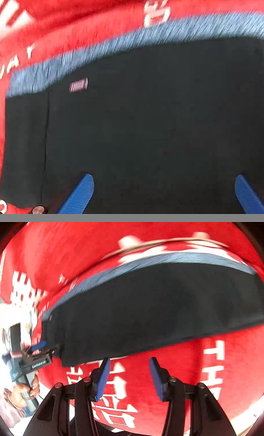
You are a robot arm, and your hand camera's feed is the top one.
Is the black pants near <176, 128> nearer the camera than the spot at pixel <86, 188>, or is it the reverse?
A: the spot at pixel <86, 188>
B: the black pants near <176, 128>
A
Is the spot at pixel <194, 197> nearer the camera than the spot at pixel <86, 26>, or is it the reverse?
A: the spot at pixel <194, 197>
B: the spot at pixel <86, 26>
A
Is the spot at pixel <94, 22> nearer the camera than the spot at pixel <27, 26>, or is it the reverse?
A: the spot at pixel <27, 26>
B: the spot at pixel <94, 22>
B
